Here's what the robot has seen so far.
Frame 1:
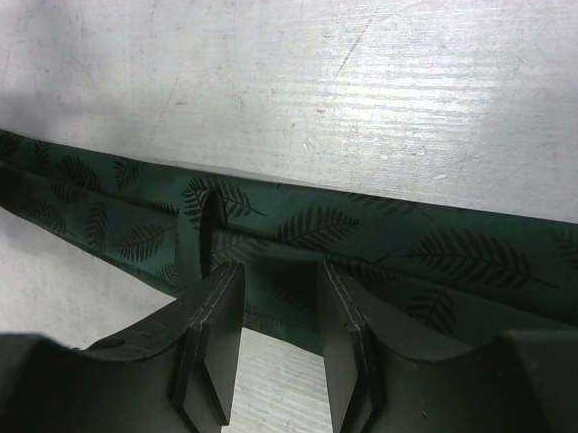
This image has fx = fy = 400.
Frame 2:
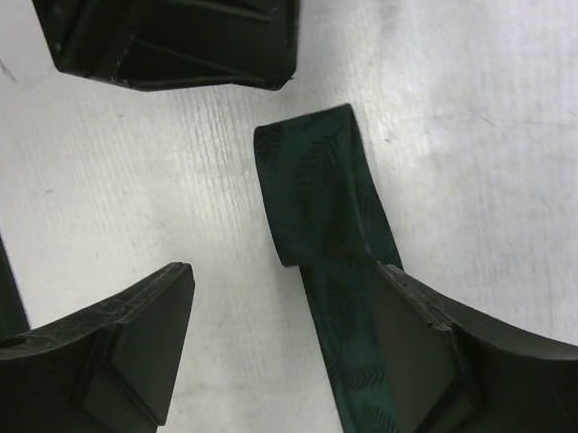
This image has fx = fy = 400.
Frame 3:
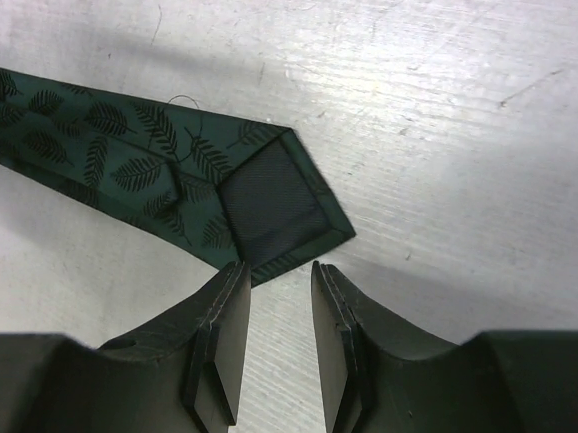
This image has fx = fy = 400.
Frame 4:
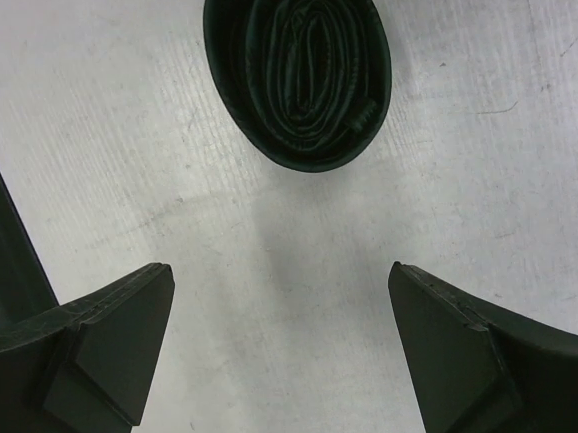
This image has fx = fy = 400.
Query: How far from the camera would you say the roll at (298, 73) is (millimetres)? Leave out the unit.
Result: 170
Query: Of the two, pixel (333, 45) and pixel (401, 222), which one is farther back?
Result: pixel (401, 222)
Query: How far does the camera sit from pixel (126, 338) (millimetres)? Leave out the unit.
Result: 105
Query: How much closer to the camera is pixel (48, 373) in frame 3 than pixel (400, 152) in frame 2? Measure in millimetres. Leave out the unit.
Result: 178
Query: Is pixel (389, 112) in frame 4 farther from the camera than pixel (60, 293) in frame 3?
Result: No.
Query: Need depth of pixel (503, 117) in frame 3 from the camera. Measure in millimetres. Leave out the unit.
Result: 146
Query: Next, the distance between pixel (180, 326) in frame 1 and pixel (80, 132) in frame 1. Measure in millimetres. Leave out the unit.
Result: 171
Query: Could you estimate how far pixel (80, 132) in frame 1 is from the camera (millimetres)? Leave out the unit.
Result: 211
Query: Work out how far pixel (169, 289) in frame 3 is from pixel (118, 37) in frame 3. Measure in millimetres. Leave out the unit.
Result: 144
